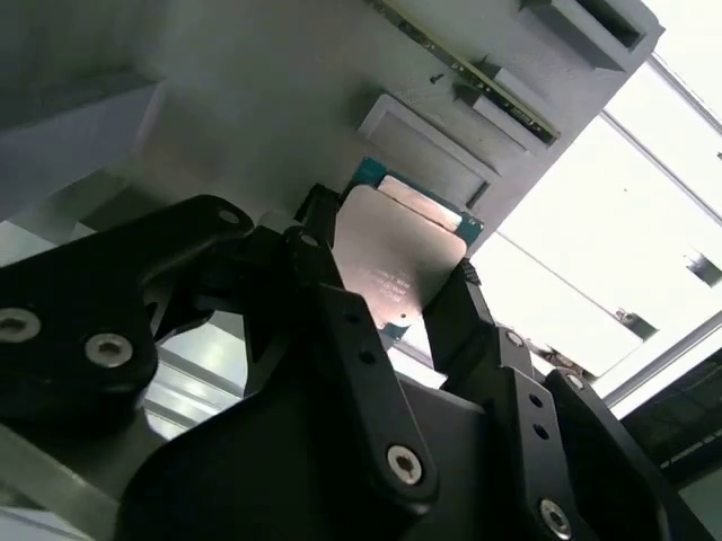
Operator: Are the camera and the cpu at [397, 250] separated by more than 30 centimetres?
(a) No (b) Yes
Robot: (a)
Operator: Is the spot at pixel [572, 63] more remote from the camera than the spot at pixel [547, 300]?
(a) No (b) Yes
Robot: (a)
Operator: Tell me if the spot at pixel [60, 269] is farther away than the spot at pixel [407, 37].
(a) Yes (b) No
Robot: (b)
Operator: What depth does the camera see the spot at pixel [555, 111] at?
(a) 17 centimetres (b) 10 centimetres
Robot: (a)
